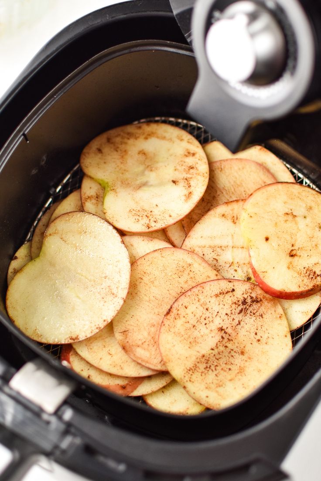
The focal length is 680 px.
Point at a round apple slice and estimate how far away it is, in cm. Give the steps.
Position in the image: (223, 340)
Edge pixels: (172, 374), (278, 304)
Size in pixels = sqrt((278 - 172)^2 + (374 - 304)^2) = 127 px
Actual size: about 6.7 cm
Distance from the camera = focal length * actual size / size in pixels = 680 * 6.7 / 127 = 35.9 cm
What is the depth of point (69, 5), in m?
0.44
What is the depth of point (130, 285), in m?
0.38
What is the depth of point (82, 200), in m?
0.40
